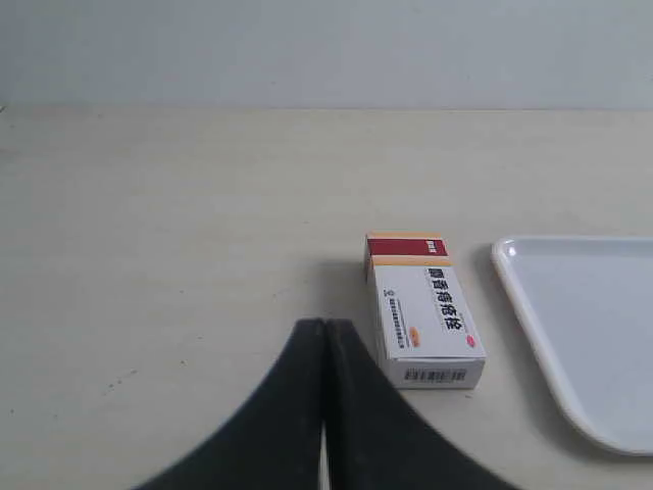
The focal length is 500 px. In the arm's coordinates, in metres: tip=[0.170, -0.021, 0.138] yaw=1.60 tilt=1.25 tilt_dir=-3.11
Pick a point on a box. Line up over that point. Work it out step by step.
Box: pixel (424, 311)
Where the gripper would land: below the image
Gap right in the image ≈ 0.065 m
Gap up in the image ≈ 0.146 m
Image right, in the arm's axes = (cos(yaw), sin(yaw)) = (cos(1.60), sin(1.60)) = (-0.029, 1.000)
Image up, in the arm's axes = (-sin(yaw), cos(yaw)) = (-1.000, -0.029)
Move = gap right · image right + gap up · image up = 0.065 · (-0.029, 1.000) + 0.146 · (-1.000, -0.029) = (-0.148, 0.061) m
Target = tip + move = (0.170, -0.021) + (-0.148, 0.061) = (0.022, 0.040) m
Distance to move = √((-0.148)² + 0.061²) = 0.160 m
Lined up to begin with (within 0.02 m)? 0.160 ≥ 0.02, so no
